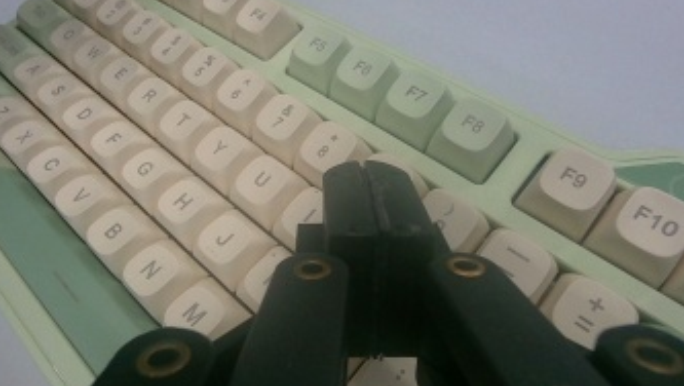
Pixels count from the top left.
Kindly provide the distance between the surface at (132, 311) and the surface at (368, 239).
Roughly 3 in
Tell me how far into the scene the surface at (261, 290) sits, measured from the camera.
Roughly 4 in
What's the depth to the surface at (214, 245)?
Roughly 5 in
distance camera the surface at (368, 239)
Roughly 3 in
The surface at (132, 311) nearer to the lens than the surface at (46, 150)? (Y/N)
Y
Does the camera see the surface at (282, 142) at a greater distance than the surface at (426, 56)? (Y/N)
N
